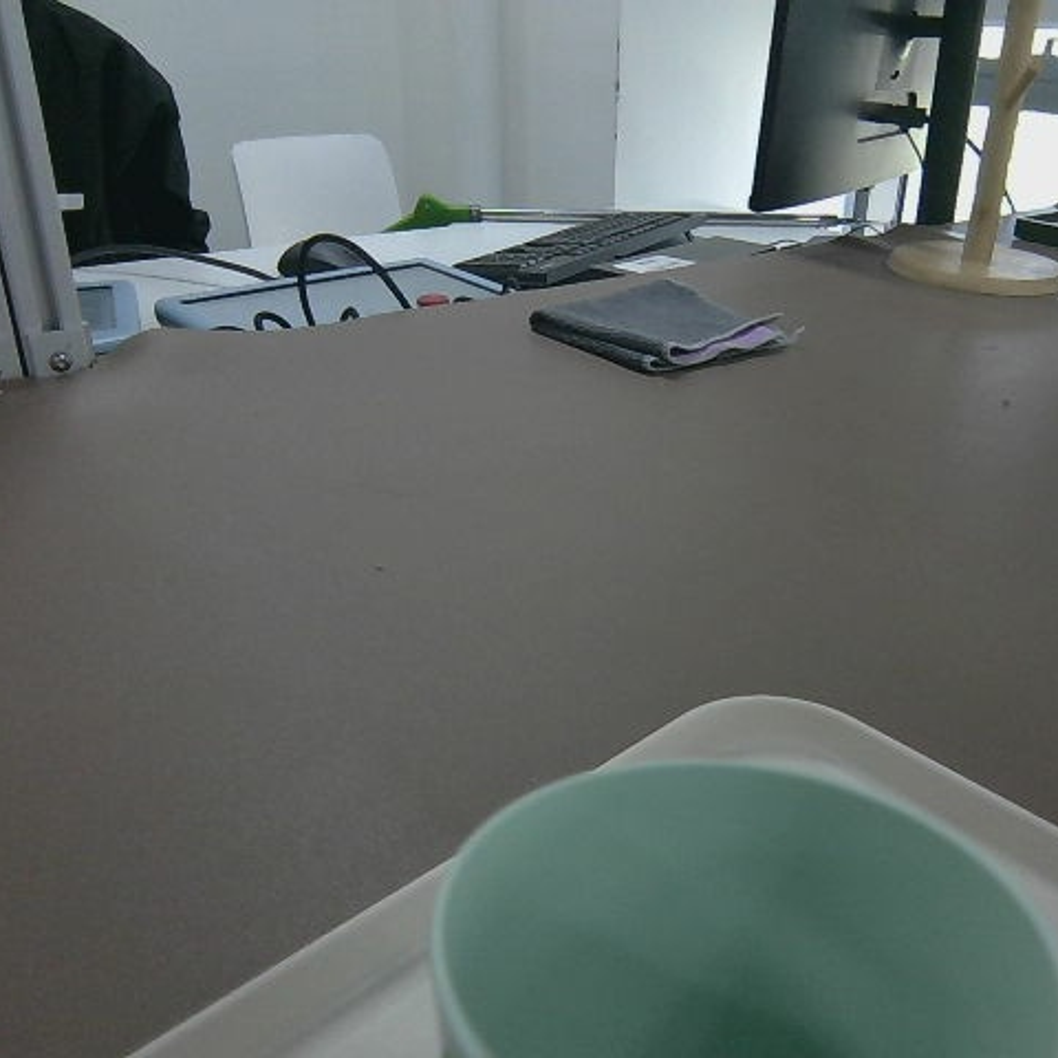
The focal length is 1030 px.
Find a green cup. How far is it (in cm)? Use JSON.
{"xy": [682, 909], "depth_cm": 16.6}
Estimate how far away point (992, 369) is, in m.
0.634
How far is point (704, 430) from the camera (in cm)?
51.8
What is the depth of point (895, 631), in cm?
35.5
